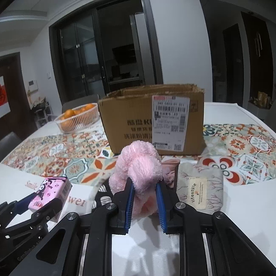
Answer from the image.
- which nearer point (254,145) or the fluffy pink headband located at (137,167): fluffy pink headband located at (137,167)
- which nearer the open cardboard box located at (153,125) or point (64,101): open cardboard box located at (153,125)
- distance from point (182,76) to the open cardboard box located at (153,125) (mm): 1316
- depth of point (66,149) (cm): 44
